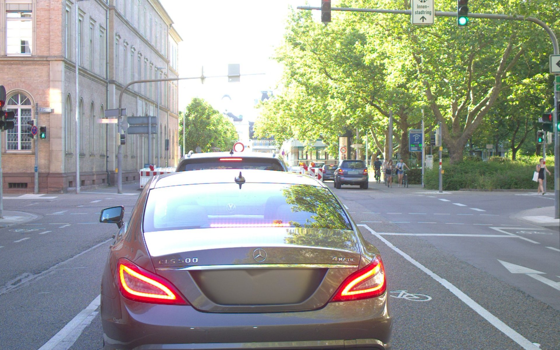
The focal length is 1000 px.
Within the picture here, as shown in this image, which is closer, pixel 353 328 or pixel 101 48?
pixel 353 328

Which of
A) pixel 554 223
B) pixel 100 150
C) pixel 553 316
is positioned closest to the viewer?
pixel 553 316

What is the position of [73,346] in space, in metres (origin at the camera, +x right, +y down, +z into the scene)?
(-1.68, 1.42, 8.17)

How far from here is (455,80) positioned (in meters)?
53.6

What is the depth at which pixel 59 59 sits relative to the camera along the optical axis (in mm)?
44183

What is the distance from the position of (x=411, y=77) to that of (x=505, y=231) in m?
31.5

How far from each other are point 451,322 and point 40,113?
37563 mm

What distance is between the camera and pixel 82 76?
47.0 metres

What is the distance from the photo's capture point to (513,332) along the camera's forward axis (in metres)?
9.10

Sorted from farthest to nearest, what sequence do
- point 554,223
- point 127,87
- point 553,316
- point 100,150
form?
point 127,87, point 100,150, point 554,223, point 553,316

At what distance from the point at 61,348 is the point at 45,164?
36.9 m

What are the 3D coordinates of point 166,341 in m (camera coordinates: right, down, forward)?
(-0.62, 0.94, 5.56)

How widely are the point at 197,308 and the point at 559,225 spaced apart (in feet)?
65.7

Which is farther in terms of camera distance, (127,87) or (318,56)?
(318,56)

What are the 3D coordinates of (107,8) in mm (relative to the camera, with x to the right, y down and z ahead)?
(-9212, -8780, 54023)

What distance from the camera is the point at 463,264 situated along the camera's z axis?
48.9ft

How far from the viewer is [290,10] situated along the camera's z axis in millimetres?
71068

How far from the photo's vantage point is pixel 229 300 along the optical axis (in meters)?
5.68

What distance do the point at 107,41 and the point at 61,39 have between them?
9627 mm

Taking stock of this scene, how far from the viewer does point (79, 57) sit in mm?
46877

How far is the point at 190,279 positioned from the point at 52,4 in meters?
40.5

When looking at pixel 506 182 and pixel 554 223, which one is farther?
pixel 506 182

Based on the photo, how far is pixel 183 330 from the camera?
5647mm
